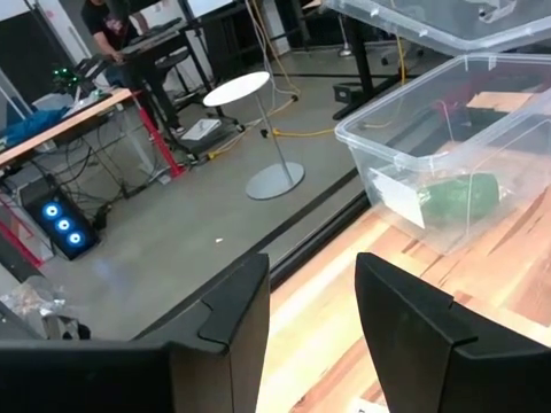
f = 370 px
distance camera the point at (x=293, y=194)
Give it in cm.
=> 227 centimetres
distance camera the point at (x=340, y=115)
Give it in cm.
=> 300 centimetres
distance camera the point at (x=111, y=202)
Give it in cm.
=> 310 centimetres
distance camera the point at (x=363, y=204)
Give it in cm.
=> 58 centimetres
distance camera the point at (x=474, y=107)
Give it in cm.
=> 56 centimetres
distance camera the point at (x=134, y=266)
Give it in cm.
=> 223 centimetres
